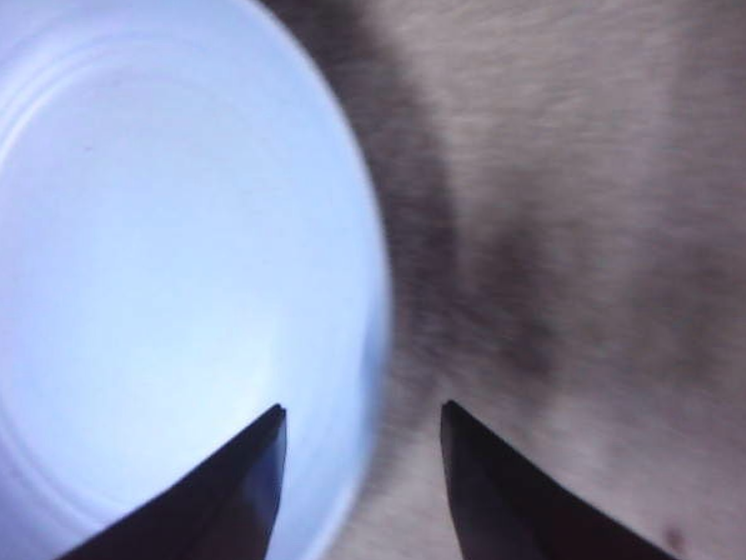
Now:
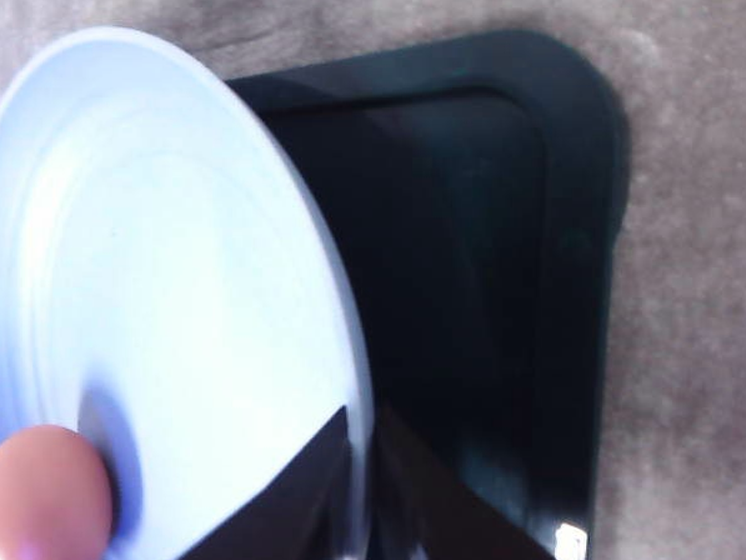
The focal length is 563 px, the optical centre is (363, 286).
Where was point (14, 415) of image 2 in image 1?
out of view
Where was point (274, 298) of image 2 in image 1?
out of view
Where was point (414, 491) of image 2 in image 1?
on the gripper
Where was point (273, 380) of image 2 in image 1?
out of view
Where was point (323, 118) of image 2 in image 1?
out of view
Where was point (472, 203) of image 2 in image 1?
out of view
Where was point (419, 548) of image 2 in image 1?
on the gripper
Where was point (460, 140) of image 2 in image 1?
out of view
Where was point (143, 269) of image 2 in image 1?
out of view
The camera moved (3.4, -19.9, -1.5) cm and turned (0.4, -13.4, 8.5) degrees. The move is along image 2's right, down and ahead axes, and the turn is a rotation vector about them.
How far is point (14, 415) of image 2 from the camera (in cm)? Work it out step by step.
In image 1: out of view, so can't triangulate
Depth by eye ≈ 22.8 cm
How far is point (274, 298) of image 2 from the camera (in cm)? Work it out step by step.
In image 1: out of view, so can't triangulate
Depth by eye ≈ 14.5 cm
